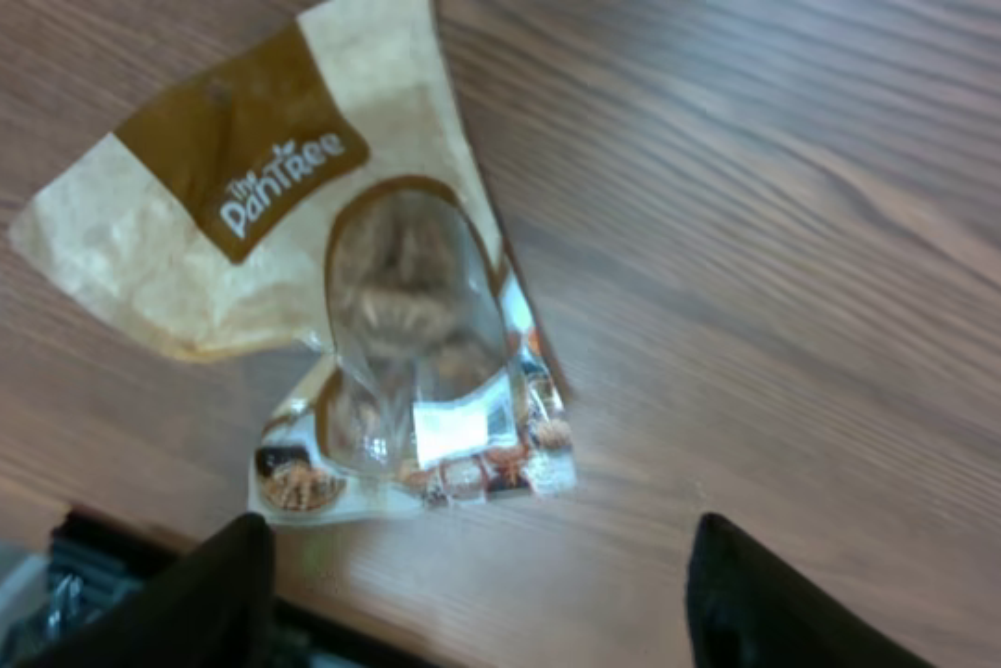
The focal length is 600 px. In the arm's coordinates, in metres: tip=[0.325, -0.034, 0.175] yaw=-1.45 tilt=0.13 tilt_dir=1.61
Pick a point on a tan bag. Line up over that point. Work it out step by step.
Tan bag: at (269, 221)
Where the gripper would land: (529, 232)
Offset right in the picture ≈ -0.093 m
Offset up in the picture ≈ 0.013 m
Picture right, in the arm's axes = (cos(yaw), sin(yaw)) = (cos(-1.45), sin(-1.45)) = (0.121, -0.993)
Picture up, in the arm's axes = (-sin(yaw), cos(yaw)) = (0.993, 0.121)
Move = offset right × picture right + offset up × picture up = -0.093 × (0.121, -0.993) + 0.013 × (0.993, 0.121) = (0.002, 0.094) m
Goal = tip + move = (0.325, -0.034) + (0.002, 0.094) = (0.327, 0.060) m
Distance to move = √(0.002² + 0.094²) = 0.094 m
Lined up before the move (within 0.02 m)? 0.094 ≥ 0.02, so no
